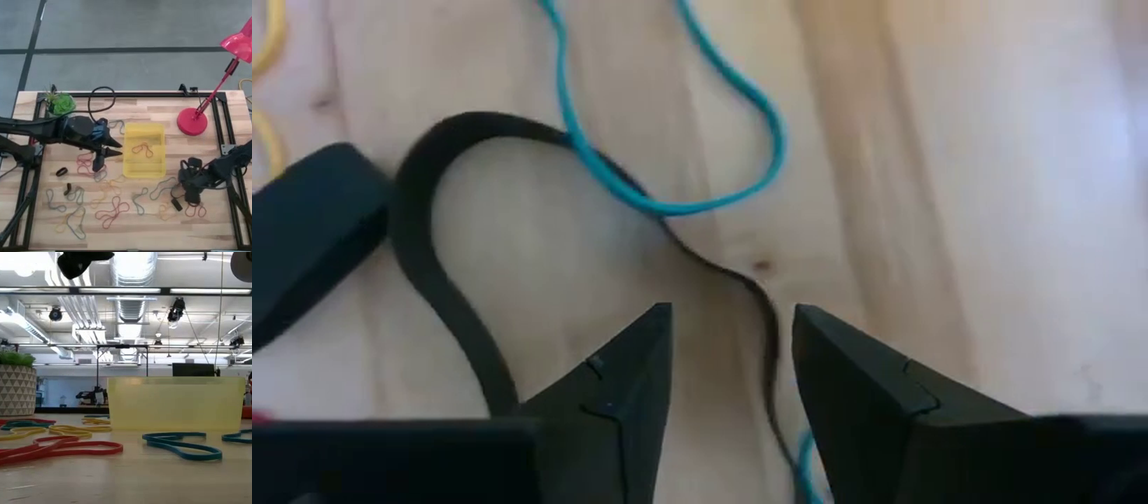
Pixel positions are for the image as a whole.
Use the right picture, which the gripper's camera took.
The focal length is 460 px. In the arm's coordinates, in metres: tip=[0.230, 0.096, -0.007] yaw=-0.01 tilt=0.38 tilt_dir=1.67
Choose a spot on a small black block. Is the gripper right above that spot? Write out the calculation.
Small black block: pixel (301, 238)
Where the gripper would land: (741, 322)
Gap right in the picture: about -0.098 m
Gap up in the picture: about 0.020 m
Picture right, in the arm's axes = (cos(yaw), sin(yaw)) = (cos(-0.01), sin(-0.01)) = (1.000, -0.010)
Picture up, in the arm's axes = (-sin(yaw), cos(yaw)) = (0.010, 1.000)
Move = gap right * picture right + gap up * picture up = -0.098 * (1.000, -0.010) + 0.020 * (0.010, 1.000) = (-0.098, 0.021) m
Target = tip + move = (0.230, 0.096) + (-0.098, 0.021) = (0.132, 0.117) m
Length of the move = sqrt((-0.098)^2 + 0.021^2) = 0.100 m
Lined up (within 0.02 m)? 0.100 >= 0.02, so no
